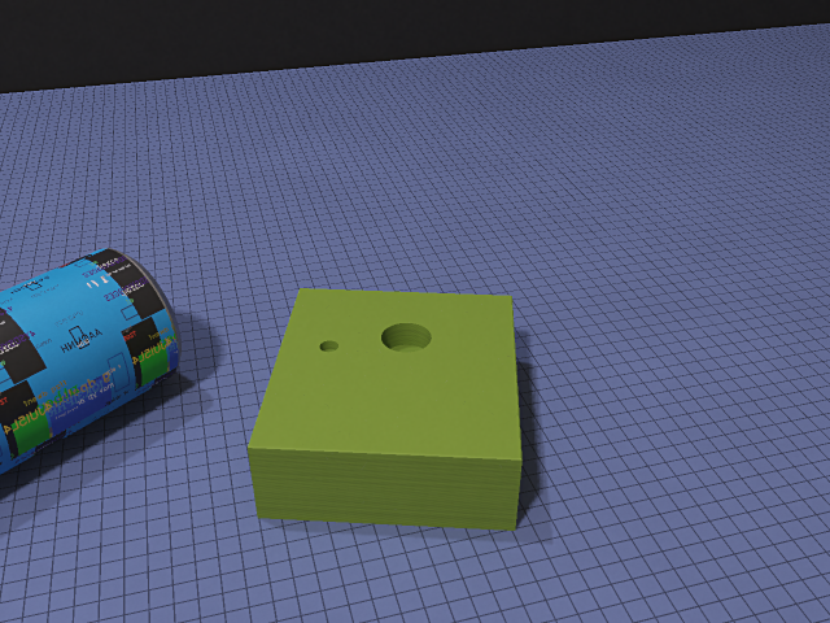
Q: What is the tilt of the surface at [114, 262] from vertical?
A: 82 deg
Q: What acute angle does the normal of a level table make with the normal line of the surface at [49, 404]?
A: 84 deg
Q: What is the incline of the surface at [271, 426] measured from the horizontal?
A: 0 deg
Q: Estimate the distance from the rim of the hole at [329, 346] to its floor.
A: 5 mm
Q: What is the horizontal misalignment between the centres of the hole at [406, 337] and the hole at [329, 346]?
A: 34 mm
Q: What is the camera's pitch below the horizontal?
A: 34 deg
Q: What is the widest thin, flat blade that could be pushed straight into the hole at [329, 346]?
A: 8 mm
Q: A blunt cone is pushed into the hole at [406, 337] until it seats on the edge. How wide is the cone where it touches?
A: 22 mm
